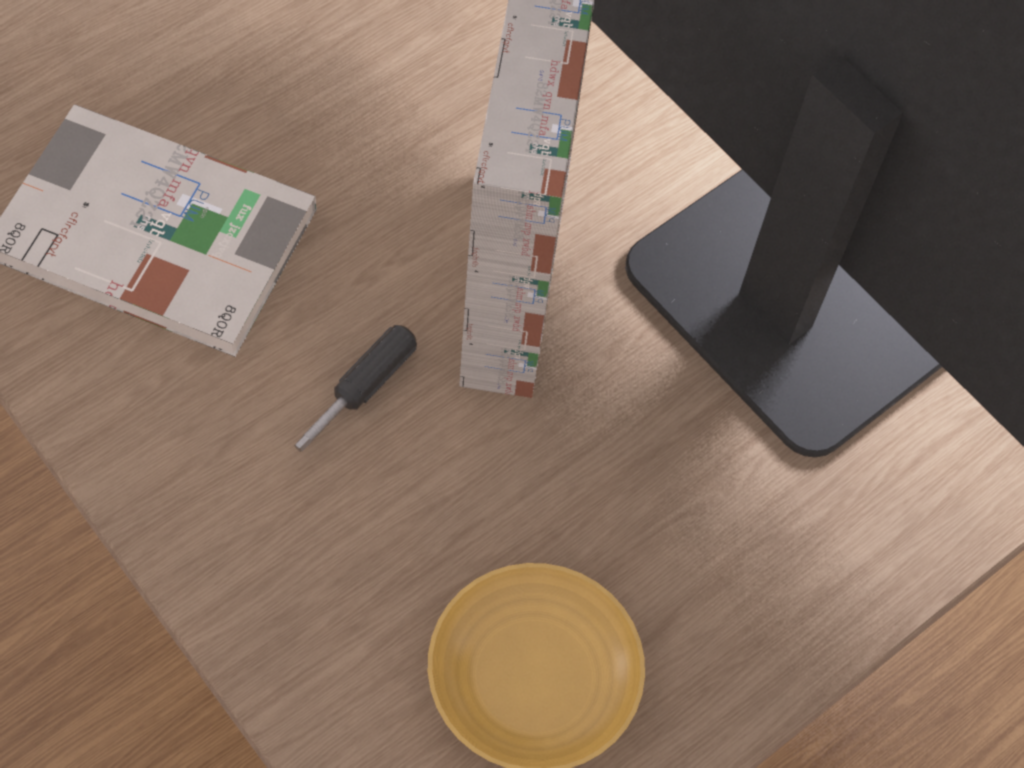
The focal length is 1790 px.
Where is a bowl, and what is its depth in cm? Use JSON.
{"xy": [536, 667], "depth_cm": 120.9}
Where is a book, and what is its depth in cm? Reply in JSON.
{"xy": [153, 229], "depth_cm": 133.0}
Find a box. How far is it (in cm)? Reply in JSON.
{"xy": [521, 191], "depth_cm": 107.1}
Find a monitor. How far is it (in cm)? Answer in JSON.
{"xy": [851, 186], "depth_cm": 114.1}
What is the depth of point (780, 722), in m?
1.205
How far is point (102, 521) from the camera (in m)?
1.244
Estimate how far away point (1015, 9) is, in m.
0.967
